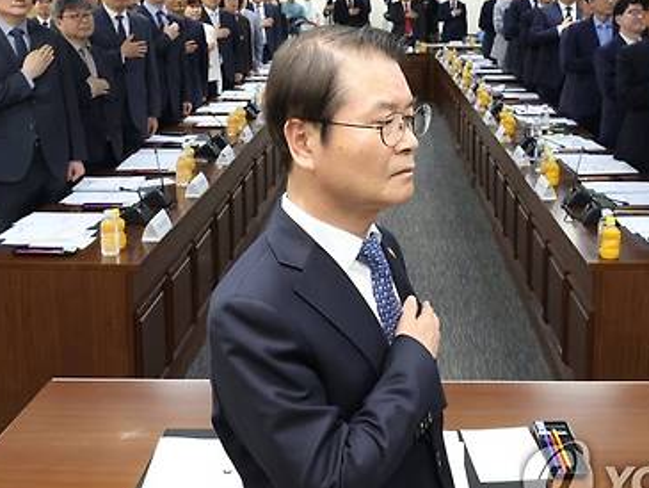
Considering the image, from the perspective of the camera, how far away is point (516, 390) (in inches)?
79.1

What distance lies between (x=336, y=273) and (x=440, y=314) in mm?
3853

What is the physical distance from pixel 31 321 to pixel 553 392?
181 cm

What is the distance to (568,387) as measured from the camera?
2025 mm

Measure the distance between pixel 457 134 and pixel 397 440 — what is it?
29.4 ft

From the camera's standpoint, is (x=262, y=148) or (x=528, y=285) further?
(x=262, y=148)

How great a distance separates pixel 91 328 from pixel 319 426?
7.51 feet

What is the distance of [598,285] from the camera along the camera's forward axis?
317cm

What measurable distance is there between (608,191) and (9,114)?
96.3 inches

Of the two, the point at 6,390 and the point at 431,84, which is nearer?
the point at 6,390

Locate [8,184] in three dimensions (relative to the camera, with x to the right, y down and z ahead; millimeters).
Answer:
(-1312, -247, 4387)

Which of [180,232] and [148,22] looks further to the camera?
[148,22]

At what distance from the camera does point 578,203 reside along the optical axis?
377cm

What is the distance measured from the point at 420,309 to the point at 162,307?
2497 mm

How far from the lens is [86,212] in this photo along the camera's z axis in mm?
3837

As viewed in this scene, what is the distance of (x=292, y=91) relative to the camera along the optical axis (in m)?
1.12

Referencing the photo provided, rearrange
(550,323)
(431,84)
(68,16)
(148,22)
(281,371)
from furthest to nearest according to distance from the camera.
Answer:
(431,84) → (148,22) → (68,16) → (550,323) → (281,371)

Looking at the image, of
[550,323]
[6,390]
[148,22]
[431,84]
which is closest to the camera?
[6,390]

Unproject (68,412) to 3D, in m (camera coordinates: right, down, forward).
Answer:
(-0.48, 0.31, 1.97)

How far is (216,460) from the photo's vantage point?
1.71 meters

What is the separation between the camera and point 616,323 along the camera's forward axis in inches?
126

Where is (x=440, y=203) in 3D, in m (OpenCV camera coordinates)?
(0.85, -0.30, 7.68)

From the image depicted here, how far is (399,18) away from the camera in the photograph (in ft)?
53.2
